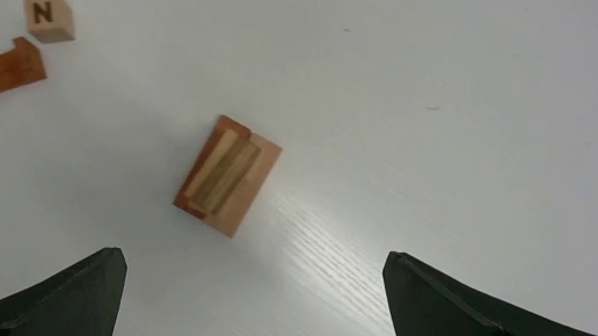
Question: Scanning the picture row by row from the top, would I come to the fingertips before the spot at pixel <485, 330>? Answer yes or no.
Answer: Yes

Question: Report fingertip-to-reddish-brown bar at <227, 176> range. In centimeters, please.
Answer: 19.1cm

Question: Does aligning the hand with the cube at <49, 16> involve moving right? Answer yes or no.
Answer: No

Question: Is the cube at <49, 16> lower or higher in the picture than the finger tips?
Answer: Higher

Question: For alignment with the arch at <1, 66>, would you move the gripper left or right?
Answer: Left

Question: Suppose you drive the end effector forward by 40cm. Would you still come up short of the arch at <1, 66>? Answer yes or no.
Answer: No

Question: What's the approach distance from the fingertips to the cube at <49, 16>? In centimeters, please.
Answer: 28.3cm

